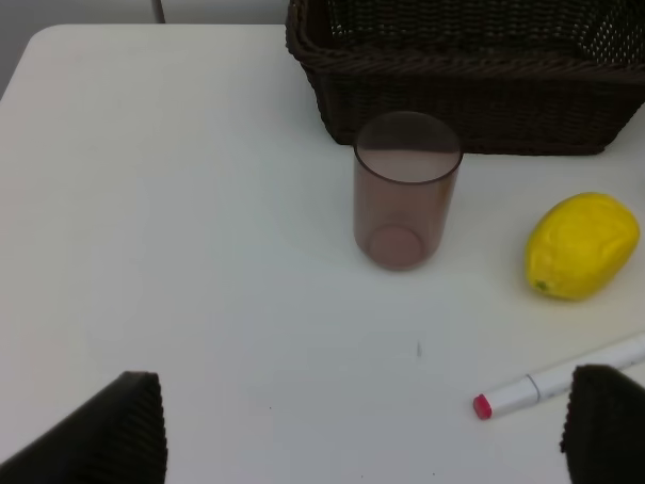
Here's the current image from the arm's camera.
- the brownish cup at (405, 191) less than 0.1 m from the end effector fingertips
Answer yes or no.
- No
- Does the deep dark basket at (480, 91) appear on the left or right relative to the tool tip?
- Right
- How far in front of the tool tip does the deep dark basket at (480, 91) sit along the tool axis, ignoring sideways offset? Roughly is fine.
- 37 cm
